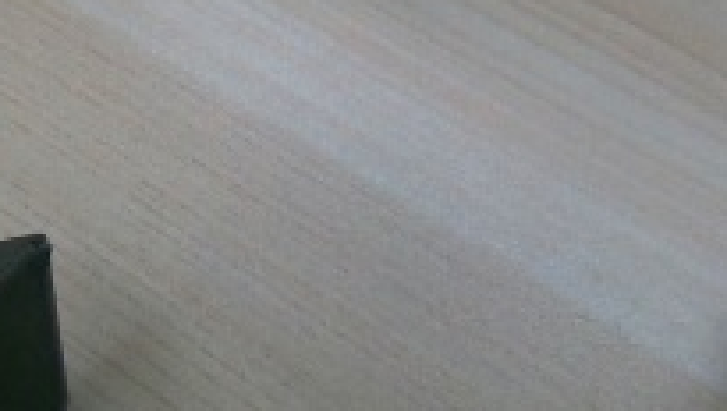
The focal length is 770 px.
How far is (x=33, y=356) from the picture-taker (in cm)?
7.7

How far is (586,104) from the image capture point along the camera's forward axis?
11.7 cm

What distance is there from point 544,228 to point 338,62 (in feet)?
0.135

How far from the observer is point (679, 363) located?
3.89 inches

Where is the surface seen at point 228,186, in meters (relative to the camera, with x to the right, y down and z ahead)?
(-0.019, -0.003, 0.111)

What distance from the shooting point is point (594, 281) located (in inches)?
4.10

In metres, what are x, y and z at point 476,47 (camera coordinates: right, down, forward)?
(0.018, -0.025, 0.122)

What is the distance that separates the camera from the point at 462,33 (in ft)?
0.406

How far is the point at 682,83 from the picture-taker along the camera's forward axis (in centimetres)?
11.9

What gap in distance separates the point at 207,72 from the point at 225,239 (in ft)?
0.095

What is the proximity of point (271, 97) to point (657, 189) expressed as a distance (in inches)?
2.31

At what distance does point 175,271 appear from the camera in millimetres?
105

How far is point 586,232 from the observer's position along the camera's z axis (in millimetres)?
107

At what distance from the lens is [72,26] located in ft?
0.408

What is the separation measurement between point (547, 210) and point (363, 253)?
2.7cm

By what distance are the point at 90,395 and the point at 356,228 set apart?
0.134ft

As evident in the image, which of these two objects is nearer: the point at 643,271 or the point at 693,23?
the point at 643,271

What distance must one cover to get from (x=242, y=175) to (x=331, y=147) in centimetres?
1.4

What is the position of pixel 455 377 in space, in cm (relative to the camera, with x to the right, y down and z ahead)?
(1.2, 2.2, 9.8)

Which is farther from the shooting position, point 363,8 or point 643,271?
point 363,8
